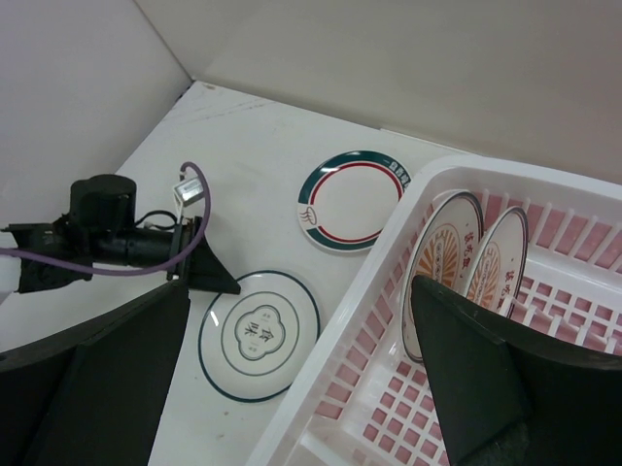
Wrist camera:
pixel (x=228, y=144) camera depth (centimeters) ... 74
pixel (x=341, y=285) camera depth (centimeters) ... 53
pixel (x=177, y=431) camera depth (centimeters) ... 51
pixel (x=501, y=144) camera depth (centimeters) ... 53
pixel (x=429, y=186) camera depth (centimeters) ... 40
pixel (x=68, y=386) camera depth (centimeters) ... 8
